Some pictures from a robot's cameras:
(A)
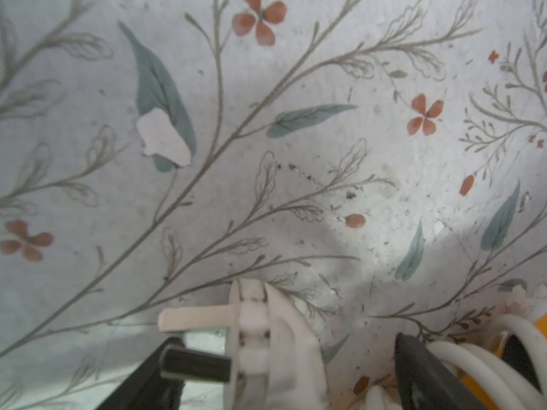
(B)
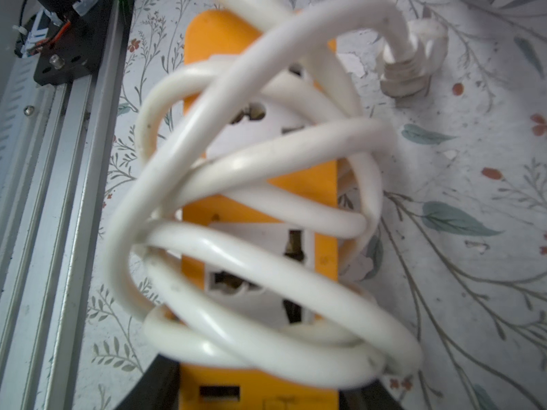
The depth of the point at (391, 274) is 11.7 cm.
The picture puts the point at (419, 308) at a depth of 11.1 cm.
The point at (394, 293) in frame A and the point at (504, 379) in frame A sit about 5.1 cm from each other.
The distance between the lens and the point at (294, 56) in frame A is 7.6 cm.
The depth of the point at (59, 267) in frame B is 15.4 cm.
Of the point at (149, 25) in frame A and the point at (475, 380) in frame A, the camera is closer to the point at (149, 25) in frame A.
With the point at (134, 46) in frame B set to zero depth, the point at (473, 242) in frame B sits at -9.4 cm.
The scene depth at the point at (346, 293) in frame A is 10.7 cm.
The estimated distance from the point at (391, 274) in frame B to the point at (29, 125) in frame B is 31.7 cm.
